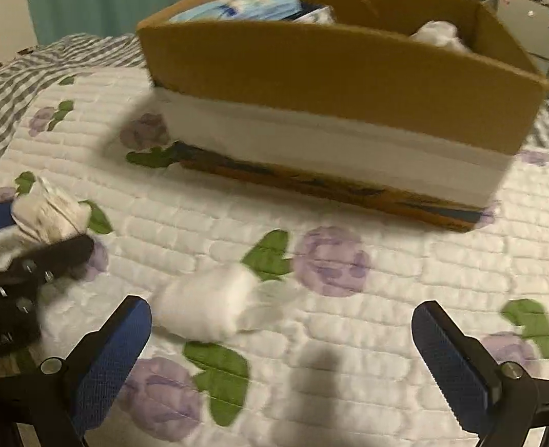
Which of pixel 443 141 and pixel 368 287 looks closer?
pixel 443 141

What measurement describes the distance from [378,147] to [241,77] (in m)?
0.075

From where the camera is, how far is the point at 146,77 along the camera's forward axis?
11.17 inches

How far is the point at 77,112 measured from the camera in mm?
263

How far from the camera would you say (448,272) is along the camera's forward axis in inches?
6.33

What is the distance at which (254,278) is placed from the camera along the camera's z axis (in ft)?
0.468

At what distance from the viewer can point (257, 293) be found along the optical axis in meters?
0.143

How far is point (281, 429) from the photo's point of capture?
0.118 m

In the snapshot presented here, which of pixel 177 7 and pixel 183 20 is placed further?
pixel 177 7

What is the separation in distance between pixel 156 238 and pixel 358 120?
0.134 meters

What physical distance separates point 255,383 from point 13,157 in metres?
0.332

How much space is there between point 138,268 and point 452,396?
168mm

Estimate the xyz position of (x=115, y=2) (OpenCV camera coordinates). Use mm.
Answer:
(-575, -772, 817)

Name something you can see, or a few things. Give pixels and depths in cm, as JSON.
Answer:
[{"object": "white quilt", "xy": [386, 327], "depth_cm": 14.5}, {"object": "white cotton wad", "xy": [207, 306], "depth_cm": 13.3}, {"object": "cardboard box", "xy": [335, 80], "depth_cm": 12.6}]

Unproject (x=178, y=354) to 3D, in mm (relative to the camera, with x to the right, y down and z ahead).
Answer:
(-48, 65, 144)

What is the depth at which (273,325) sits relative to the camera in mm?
150

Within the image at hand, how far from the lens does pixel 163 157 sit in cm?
23.0

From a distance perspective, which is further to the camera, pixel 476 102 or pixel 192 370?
pixel 192 370
